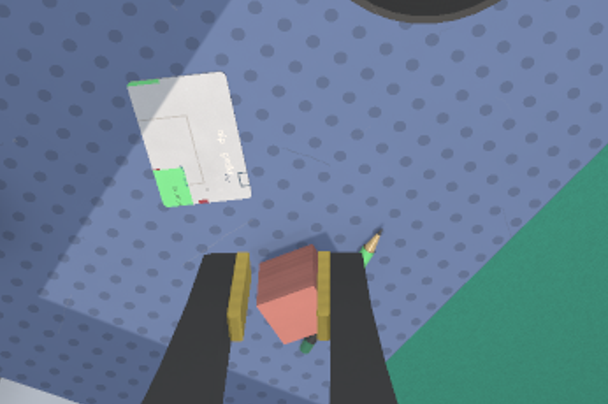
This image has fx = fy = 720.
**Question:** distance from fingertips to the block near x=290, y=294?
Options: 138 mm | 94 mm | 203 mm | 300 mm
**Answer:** 300 mm

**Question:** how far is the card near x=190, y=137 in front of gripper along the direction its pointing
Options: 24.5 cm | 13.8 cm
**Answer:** 24.5 cm

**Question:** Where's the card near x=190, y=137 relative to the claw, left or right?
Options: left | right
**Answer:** left

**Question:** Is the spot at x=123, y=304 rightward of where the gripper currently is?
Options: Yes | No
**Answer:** No

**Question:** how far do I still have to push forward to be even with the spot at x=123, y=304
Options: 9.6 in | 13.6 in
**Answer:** 9.6 in

